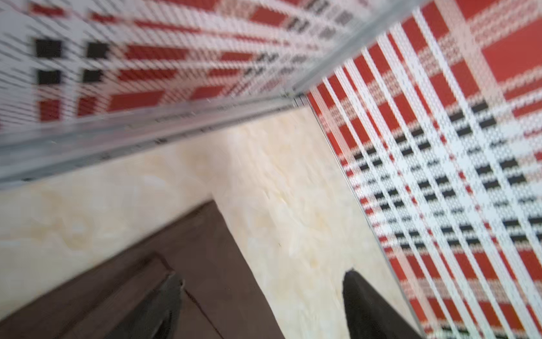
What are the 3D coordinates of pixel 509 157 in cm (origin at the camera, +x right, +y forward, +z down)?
(43.4, 41.6, -2.2)

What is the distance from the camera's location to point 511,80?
378mm

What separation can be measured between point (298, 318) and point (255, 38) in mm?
365

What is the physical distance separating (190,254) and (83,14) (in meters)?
0.215

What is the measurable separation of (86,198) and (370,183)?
58.3 centimetres

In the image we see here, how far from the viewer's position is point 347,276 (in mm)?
92

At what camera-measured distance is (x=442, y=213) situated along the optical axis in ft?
1.689

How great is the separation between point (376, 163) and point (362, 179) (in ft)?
0.180

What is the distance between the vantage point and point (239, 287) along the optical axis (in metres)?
0.265

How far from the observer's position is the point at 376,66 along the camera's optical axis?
1.575 feet

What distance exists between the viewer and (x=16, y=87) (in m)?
0.166

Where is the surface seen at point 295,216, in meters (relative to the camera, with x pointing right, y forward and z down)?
(0.042, 0.379, 0.075)

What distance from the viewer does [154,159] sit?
0.795ft

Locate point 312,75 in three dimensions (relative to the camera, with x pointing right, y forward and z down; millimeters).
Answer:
(99, 527, -216)

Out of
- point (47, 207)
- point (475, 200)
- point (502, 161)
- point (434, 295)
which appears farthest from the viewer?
point (434, 295)

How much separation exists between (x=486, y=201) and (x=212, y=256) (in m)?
0.543

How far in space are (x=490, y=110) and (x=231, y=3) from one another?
1.580ft

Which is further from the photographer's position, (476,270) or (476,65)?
(476,270)

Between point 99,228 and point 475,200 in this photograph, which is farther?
point 475,200

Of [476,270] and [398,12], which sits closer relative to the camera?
[398,12]

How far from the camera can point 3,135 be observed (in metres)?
0.198

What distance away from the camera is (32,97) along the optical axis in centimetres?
18.2

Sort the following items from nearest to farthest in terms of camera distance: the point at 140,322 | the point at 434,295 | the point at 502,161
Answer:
the point at 140,322 → the point at 502,161 → the point at 434,295
